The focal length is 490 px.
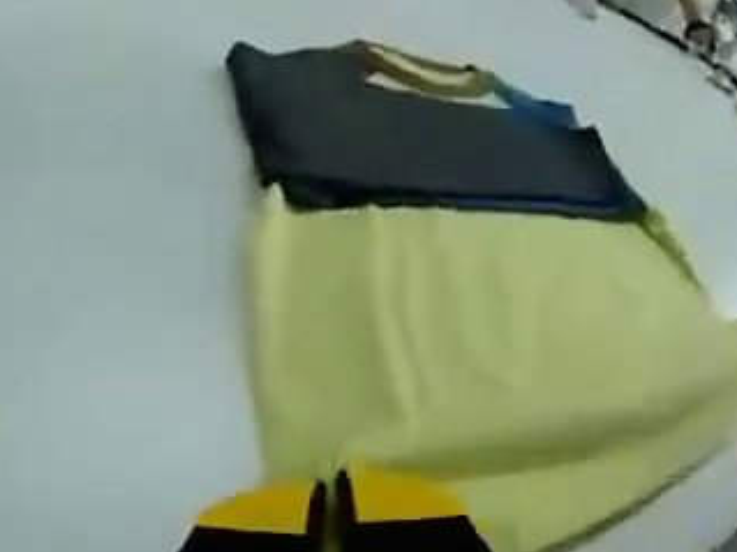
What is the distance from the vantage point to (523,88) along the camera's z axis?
18.20 inches

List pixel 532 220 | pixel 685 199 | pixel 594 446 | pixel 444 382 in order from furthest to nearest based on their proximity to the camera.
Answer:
pixel 685 199 → pixel 532 220 → pixel 444 382 → pixel 594 446

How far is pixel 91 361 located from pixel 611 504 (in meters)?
0.224

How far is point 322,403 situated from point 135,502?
8.2cm

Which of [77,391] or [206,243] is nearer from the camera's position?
[77,391]

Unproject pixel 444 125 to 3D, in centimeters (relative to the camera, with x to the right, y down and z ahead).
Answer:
(5.7, -10.9, 34.6)

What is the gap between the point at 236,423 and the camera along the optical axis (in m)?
0.174

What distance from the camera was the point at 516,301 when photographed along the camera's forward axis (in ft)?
0.854

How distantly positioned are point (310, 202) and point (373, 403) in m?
0.110

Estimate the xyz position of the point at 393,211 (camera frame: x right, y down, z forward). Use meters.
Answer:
(0.014, -0.036, 0.274)

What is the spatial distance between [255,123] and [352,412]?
0.175 meters

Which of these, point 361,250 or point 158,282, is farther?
point 361,250

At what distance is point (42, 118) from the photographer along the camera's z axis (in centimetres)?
23.7

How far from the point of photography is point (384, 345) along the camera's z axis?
216mm

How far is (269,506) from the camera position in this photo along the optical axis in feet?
0.306

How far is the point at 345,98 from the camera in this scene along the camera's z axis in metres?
0.326

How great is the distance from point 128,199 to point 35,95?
12.5 cm

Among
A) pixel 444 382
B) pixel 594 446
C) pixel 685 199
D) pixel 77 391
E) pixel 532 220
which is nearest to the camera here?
pixel 77 391

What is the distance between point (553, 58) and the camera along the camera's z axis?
0.581m

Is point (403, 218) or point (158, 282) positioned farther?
point (403, 218)

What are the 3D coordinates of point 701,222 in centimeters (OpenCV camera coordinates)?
(35.2, -5.1, 42.7)

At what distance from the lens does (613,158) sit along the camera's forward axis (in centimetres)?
43.4

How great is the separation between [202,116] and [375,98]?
0.128 m
